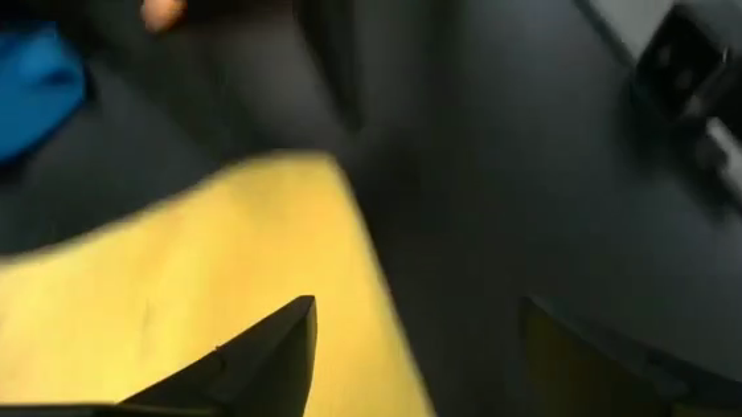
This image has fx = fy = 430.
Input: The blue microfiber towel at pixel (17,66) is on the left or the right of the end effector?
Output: left
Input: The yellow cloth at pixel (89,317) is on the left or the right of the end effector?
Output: left
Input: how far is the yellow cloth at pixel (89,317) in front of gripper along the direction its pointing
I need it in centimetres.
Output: 6.7 centimetres
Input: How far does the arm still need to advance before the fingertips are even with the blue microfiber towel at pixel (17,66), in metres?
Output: 0.200 metres
